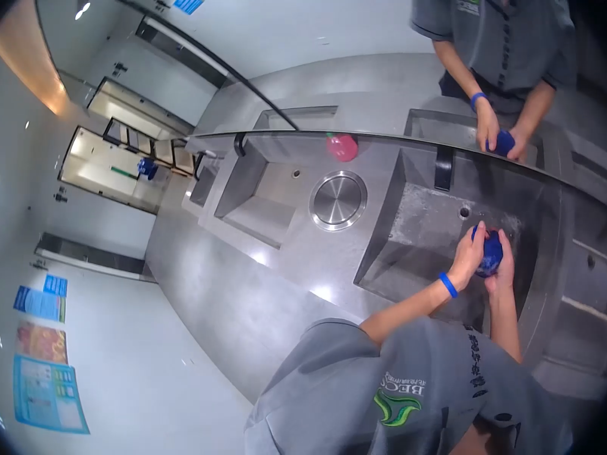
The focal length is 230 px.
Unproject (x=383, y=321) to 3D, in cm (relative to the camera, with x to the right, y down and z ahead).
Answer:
(13.5, 15.8, 35.3)

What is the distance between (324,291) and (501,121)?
2.499 ft

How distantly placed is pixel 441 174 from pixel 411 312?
1.042ft

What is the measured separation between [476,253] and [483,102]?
1.151ft

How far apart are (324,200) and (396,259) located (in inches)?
12.24

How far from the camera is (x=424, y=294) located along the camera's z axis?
1.159ft

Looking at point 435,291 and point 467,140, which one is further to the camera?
point 467,140

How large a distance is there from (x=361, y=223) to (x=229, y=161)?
2.619ft

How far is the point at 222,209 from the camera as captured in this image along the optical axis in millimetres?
1116

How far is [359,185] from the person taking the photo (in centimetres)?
69.2

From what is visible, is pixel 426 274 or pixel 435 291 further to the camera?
pixel 426 274

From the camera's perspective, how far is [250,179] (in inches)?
47.20

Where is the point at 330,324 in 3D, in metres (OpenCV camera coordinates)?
(0.040, 0.144, 0.326)

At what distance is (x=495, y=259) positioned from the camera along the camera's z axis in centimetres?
33.0

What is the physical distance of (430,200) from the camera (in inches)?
28.98

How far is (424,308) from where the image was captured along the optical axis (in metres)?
0.34

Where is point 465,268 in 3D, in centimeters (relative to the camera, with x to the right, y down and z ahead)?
(28.9, 7.2, 33.7)

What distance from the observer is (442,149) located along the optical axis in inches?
17.67

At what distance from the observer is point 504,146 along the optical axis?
346 mm

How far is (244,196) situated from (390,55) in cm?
195.6
